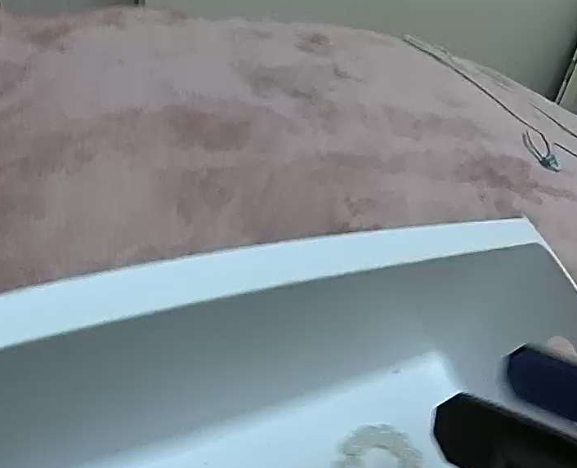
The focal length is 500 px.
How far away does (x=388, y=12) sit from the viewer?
3.729 ft

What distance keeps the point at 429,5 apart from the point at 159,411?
1256 mm

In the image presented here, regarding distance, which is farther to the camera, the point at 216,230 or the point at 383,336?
the point at 216,230

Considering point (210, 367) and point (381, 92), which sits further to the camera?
point (381, 92)

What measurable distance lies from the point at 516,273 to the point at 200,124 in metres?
0.225

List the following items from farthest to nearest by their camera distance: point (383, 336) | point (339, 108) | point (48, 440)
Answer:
point (339, 108) > point (383, 336) > point (48, 440)

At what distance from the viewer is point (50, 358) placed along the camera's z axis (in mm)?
105

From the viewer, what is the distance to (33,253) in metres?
0.224

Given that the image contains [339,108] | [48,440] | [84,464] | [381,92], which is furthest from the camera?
[381,92]

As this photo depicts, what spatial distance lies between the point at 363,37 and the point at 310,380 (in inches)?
19.68

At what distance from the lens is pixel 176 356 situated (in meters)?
0.135

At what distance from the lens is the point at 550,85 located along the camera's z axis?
1.395 metres

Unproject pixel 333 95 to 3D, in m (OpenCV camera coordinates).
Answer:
(0.043, -0.126, 0.441)

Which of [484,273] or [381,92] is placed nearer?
[484,273]

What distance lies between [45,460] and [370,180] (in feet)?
0.948

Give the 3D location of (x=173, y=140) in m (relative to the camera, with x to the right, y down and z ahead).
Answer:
(-0.072, -0.064, 0.323)

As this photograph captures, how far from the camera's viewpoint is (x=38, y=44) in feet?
1.343

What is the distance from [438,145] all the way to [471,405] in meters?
0.359

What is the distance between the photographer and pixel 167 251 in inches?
10.02

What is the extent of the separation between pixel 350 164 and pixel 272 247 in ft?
0.792

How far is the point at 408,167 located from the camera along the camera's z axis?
39.4 centimetres

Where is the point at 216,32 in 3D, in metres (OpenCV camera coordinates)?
(-0.066, -0.223, 0.514)

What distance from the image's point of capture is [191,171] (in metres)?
0.306
